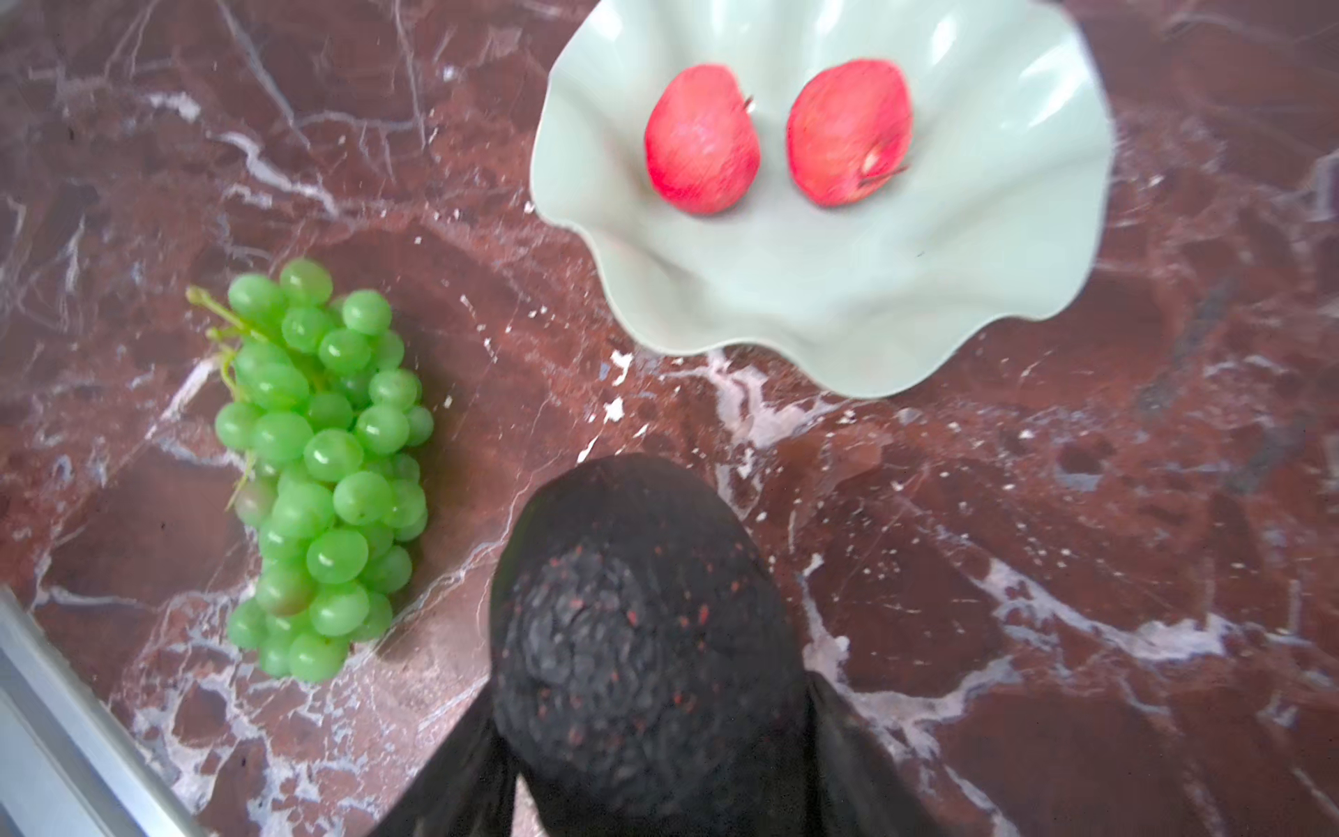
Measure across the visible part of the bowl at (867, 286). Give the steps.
Real span ≈ 21.0 cm
Edge pixels: (532, 198), (1105, 198)
Apparent span = 1105 - 532 = 573 px
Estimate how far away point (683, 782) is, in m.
0.07
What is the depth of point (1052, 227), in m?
0.17
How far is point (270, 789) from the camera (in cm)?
18.6
